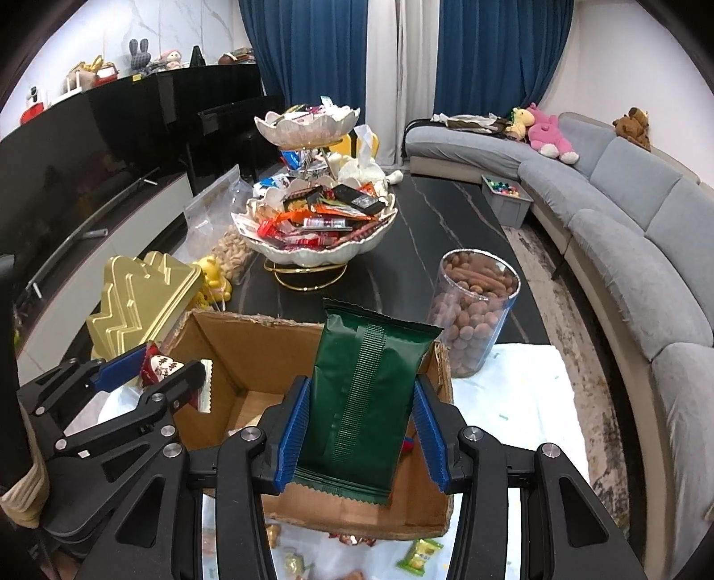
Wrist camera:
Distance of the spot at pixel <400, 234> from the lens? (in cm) 59.8 cm
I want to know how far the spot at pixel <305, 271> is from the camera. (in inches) 16.0 in
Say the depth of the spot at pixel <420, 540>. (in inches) 4.4 in
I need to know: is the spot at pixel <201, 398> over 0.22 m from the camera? no
